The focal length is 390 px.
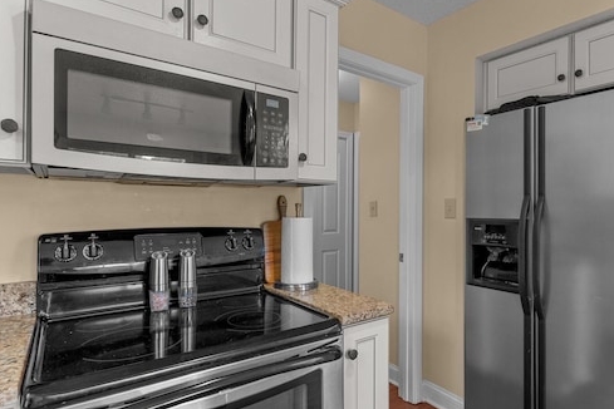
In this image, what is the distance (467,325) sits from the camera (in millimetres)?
2154

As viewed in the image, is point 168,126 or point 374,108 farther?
point 374,108

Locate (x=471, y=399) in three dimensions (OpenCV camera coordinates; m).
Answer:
(0.94, 1.11, 2.12)

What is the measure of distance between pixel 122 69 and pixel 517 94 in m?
1.95

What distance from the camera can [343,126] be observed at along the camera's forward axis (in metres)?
4.29

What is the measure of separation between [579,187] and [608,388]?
86 cm

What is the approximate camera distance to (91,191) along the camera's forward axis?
5.08 ft

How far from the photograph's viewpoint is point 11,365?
0.96 metres

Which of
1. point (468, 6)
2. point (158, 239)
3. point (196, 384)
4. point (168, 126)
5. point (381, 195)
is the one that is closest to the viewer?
point (196, 384)

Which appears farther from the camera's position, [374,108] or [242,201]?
[374,108]

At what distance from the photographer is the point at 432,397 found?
2500mm

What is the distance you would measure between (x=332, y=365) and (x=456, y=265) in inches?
54.7

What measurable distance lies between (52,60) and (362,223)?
2.53 meters

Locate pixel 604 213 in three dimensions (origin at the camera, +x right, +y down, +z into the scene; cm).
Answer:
(127, 4, 155)

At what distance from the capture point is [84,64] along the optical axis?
118 centimetres

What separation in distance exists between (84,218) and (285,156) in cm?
78

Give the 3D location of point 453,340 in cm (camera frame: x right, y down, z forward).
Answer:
(92, 85, 235)

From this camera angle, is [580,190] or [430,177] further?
[430,177]

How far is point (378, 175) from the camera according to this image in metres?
3.11

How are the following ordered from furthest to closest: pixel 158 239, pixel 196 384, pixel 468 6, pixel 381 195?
pixel 381 195 → pixel 468 6 → pixel 158 239 → pixel 196 384

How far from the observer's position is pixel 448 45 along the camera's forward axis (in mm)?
2455

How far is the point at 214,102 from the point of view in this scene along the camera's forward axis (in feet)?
4.53

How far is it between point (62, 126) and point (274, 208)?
0.99m
